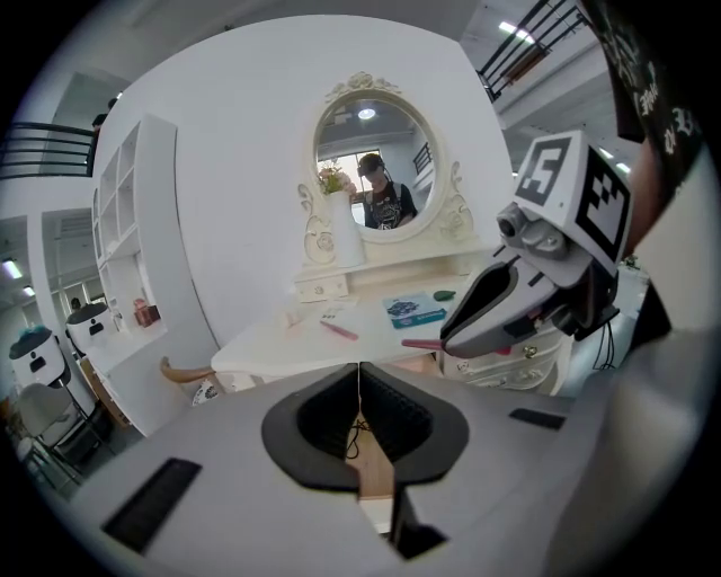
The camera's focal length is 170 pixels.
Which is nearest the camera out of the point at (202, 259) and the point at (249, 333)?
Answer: Closer: the point at (249, 333)
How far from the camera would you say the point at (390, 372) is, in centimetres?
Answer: Approximately 8.8 centimeters.
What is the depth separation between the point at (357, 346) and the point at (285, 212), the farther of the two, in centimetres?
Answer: Roughly 30.5 centimeters.
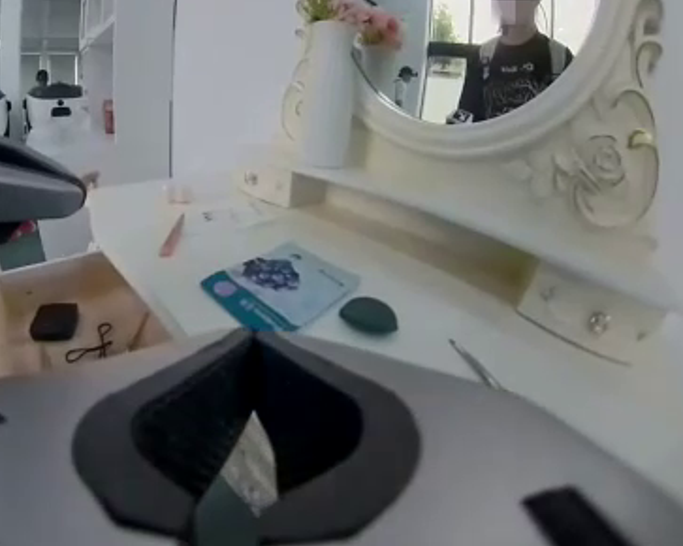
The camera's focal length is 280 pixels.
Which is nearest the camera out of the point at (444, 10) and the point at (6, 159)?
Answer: Closer: the point at (6, 159)
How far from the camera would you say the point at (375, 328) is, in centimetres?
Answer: Approximately 27.9 centimeters.
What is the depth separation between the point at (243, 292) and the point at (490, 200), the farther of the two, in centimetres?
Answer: Roughly 12.9 centimeters.
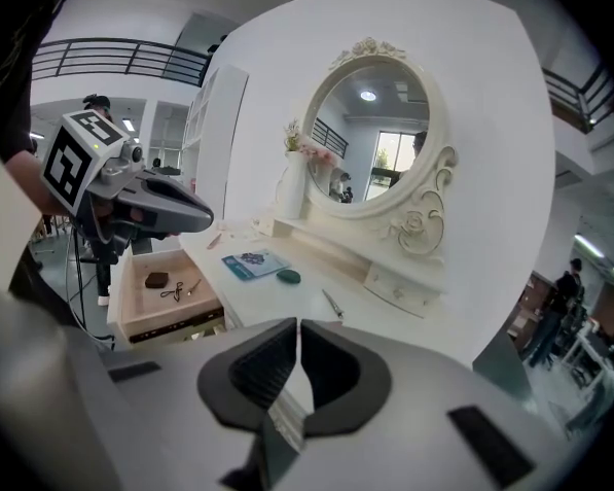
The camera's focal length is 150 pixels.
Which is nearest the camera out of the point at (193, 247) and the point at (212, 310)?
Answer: Closer: the point at (212, 310)
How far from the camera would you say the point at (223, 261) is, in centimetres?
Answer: Approximately 34.9 centimeters.
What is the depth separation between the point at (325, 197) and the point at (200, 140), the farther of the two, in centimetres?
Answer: Roughly 36.6 centimeters.
